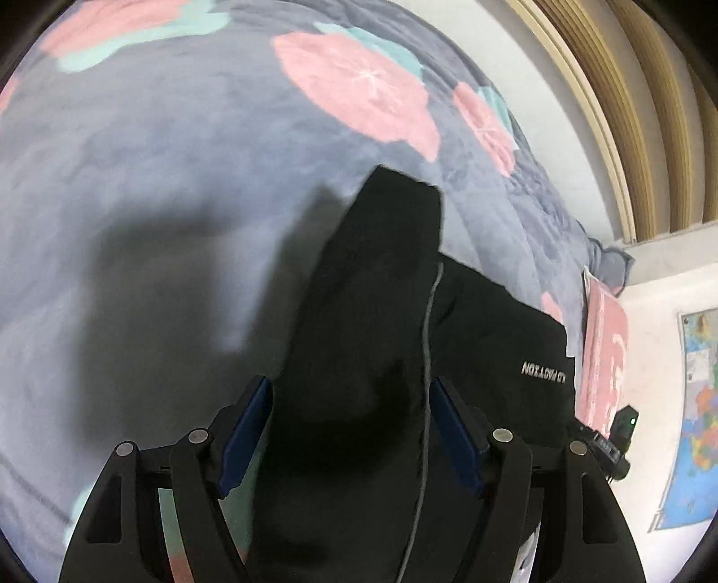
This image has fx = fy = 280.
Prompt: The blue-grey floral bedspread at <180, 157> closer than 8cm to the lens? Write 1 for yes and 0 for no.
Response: 0

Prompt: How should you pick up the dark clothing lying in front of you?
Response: Pinch a fold of the fabric between your fingers and lift it slowly so it doesn't drag the bedding along.

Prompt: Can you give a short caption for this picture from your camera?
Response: Black garment on a floral bedspread

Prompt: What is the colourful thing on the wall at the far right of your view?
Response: A map

